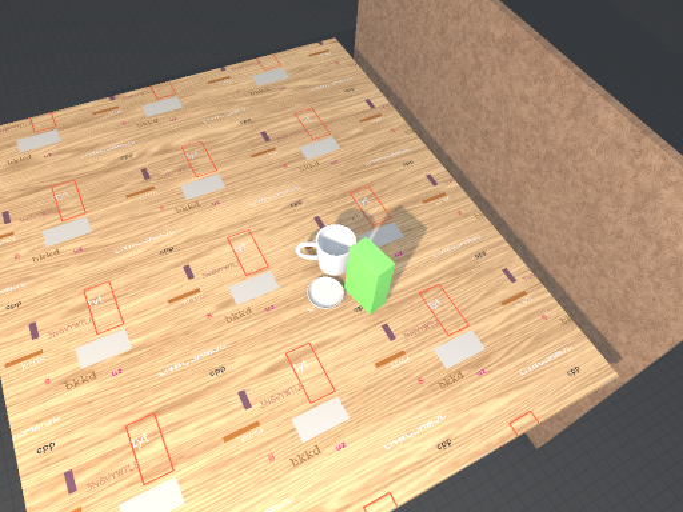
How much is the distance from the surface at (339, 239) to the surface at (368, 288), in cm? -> 16.0
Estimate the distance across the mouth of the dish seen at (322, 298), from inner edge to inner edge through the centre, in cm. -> 7.2
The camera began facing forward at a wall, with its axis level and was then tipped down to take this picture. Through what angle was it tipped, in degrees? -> 55
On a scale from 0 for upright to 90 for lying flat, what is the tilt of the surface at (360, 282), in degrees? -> 0
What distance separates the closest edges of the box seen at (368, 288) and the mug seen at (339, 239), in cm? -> 2.2
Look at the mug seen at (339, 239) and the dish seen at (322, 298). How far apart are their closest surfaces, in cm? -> 1.2
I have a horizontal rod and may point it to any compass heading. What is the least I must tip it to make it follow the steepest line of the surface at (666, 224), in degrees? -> 90
